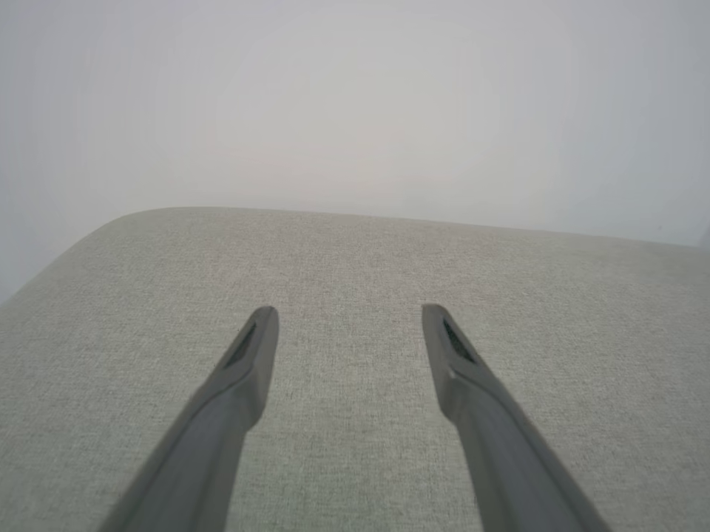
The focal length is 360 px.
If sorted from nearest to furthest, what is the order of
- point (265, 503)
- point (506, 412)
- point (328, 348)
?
point (506, 412), point (265, 503), point (328, 348)

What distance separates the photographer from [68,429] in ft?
0.665

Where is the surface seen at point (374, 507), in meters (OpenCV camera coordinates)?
(0.009, 0.118, 0.175)

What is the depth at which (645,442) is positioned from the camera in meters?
0.197

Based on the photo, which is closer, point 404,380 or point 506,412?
point 506,412

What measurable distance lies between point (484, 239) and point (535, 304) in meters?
0.098

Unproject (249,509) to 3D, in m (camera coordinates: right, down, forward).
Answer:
(-0.051, 0.118, 0.174)

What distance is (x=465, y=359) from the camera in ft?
0.263

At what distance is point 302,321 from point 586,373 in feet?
0.636

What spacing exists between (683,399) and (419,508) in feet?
0.594

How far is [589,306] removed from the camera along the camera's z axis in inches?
10.91

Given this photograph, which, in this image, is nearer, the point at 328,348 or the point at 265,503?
the point at 265,503

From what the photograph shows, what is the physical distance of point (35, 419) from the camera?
8.15 inches

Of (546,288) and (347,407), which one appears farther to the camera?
(546,288)

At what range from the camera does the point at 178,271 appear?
1.067 ft

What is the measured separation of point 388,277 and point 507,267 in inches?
4.22

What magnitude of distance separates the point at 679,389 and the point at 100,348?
386 mm

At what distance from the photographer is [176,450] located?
0.203ft

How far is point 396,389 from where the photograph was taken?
22.3cm

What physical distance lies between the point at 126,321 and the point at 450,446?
245 millimetres

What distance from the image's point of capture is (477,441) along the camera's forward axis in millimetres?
68

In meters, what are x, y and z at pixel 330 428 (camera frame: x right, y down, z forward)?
(-0.014, 0.091, 0.203)

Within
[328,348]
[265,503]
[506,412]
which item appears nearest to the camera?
[506,412]
